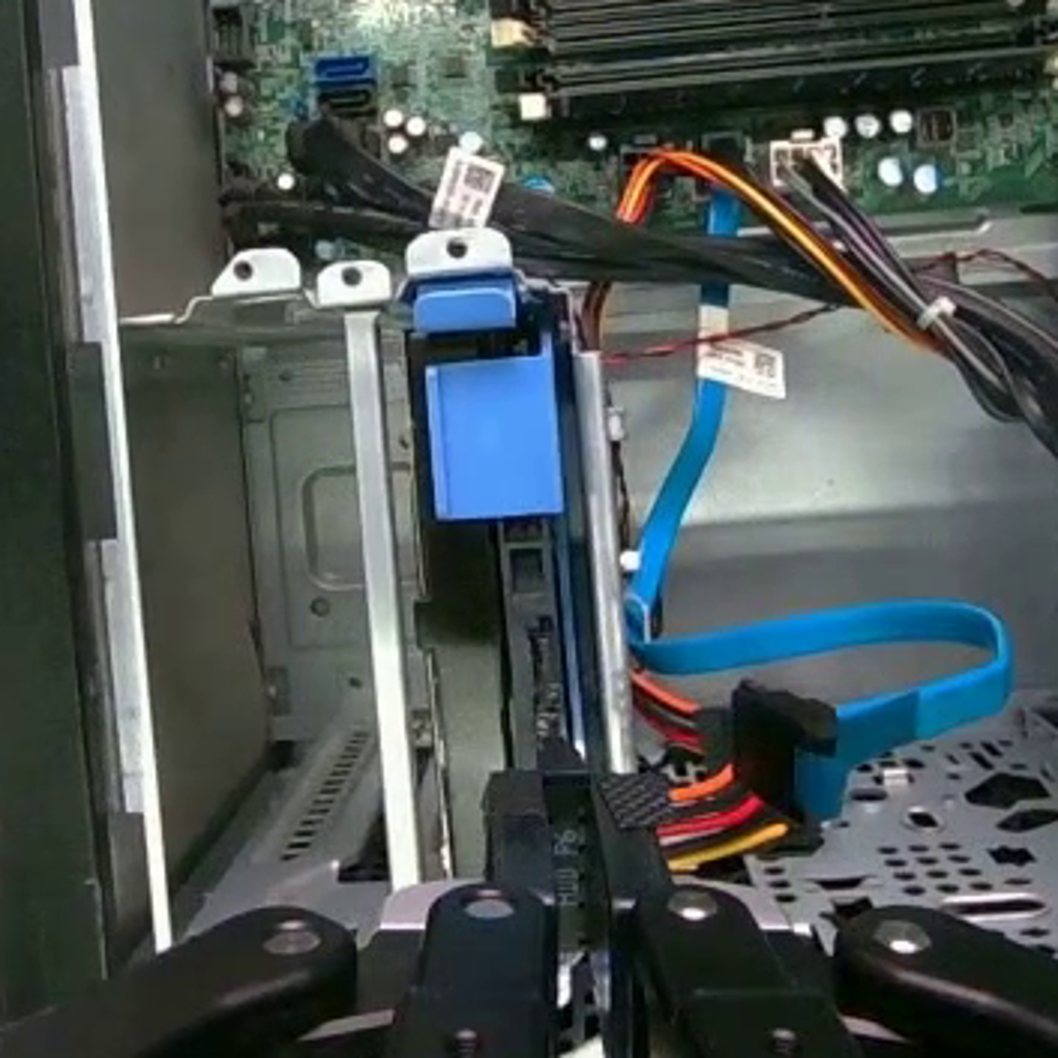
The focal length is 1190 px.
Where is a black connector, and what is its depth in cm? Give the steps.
Pixel: (777, 723)
Opposite edges: (763, 797), (790, 693)
Span in the image = √((790 − 763)² + (797 − 693)²) = 107 px
Real span ≈ 1.5 cm
Distance = focal length × real span / span in the image = 1190 × 1.5 / 107 = 16.7 cm
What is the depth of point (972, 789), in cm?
30.5
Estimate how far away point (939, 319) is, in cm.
27.5
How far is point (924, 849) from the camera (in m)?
0.274
